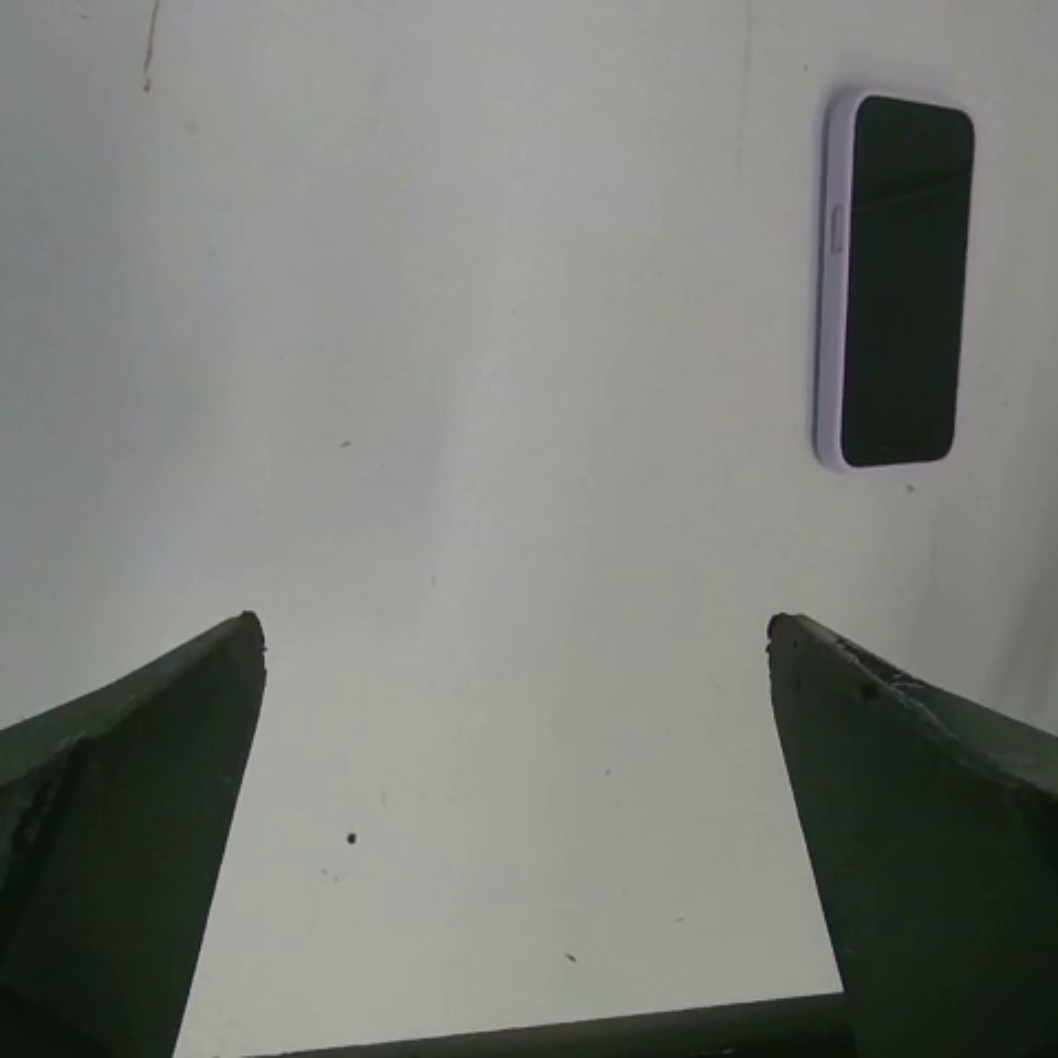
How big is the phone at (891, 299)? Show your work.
Actual size ≈ 14.7 cm
Edges: (882, 466), (903, 99)
Size in pixels = √((903 − 882)² + (466 − 99)²) = 368 px
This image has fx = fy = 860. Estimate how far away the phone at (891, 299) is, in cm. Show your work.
Distance = focal length × actual size / size in pixels = 860 × 14.7 / 368 = 34.4 cm
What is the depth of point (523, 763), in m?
0.325
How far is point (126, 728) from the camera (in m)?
0.100
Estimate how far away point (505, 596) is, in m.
0.311
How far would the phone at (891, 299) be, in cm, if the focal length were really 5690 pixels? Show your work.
Distance = focal length × actual size / size in pixels = 5690 × 14.7 / 368 = 227.3 cm
